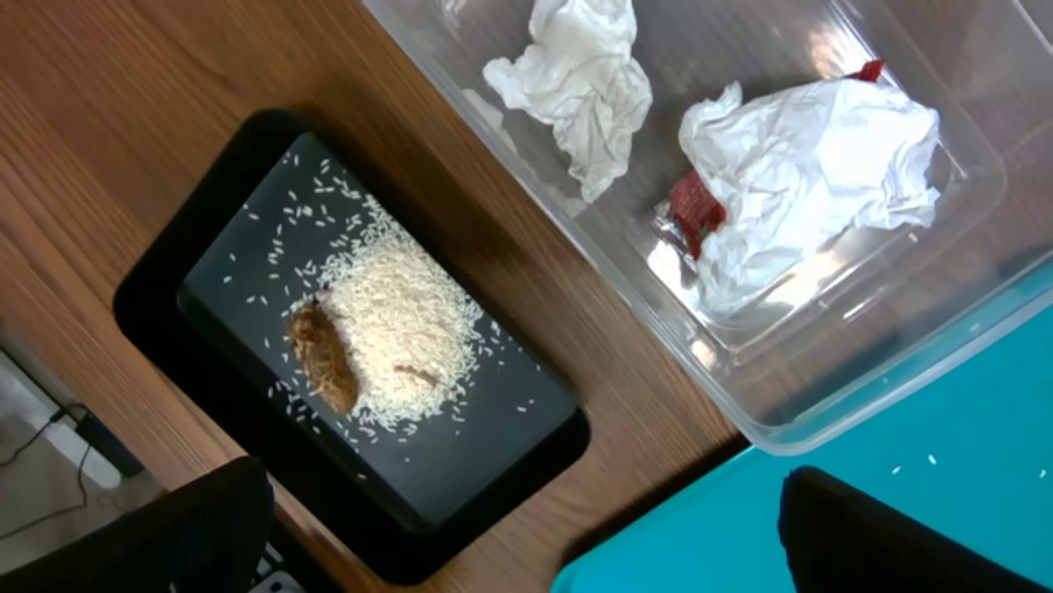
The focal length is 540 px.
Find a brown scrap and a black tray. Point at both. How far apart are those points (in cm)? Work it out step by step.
Brown scrap: pixel (324, 358), depth ≈ 34.4 cm
Black tray: pixel (494, 443), depth ≈ 36.3 cm
Difference across the image ≈ 12.4 cm
Depth difference = 36.3 − 34.4 = 1.9 cm
Distance = √(difference across the image² + depth difference²) = √(12.4² + 1.9²) = 12.5 cm
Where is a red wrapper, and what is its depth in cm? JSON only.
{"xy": [695, 206], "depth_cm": 27.5}
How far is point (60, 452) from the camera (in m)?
1.442
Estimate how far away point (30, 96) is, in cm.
35.0
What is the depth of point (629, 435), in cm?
35.2
